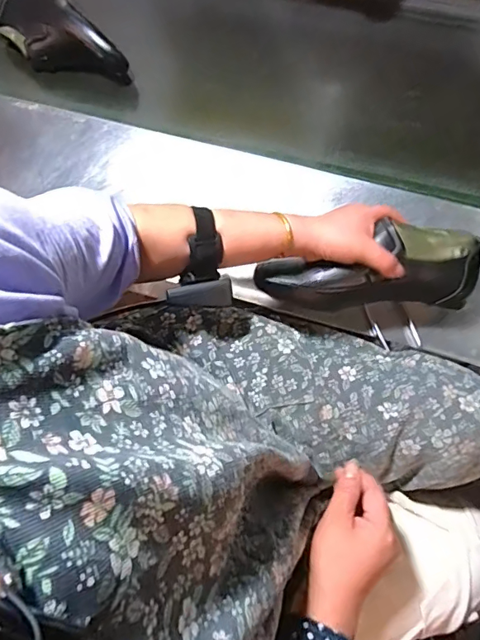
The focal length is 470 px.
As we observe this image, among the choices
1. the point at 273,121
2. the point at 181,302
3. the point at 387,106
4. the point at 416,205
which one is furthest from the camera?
the point at 273,121

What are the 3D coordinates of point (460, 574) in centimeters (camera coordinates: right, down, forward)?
(25.2, 28.1, 56.9)

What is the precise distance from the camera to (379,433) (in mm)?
543

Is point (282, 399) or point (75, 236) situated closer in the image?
point (75, 236)

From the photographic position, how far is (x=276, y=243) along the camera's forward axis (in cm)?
50.2

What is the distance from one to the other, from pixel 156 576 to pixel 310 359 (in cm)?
34.2

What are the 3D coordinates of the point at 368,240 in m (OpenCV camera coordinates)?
(0.143, -0.093, 0.512)

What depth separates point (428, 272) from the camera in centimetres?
54.7

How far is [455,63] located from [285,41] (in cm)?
31.0

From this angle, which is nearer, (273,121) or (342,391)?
(342,391)

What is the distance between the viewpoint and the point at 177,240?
1.532ft

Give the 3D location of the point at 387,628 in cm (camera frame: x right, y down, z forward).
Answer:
(16.0, 32.3, 54.9)

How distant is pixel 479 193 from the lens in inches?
26.78

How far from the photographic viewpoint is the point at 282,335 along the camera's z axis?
572mm

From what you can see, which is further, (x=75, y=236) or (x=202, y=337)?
(x=202, y=337)

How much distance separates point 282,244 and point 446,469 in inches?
12.18

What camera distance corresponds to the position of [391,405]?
541 millimetres

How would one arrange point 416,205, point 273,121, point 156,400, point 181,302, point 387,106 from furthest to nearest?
point 273,121
point 387,106
point 416,205
point 181,302
point 156,400

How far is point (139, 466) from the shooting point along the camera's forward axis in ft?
0.79

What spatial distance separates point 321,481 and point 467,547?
0.612 ft

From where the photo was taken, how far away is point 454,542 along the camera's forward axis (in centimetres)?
57.8

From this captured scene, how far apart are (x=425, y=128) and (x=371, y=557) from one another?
62.1 cm

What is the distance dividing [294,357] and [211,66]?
1.990 ft
